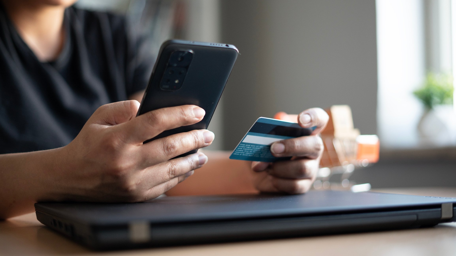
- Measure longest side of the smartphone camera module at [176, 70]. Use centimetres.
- 3.7 cm
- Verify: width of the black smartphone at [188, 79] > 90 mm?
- no
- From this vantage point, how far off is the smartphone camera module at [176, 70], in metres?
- 0.422 m
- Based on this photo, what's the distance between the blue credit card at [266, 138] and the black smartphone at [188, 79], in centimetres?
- 13.9 cm
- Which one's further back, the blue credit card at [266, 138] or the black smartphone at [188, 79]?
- the blue credit card
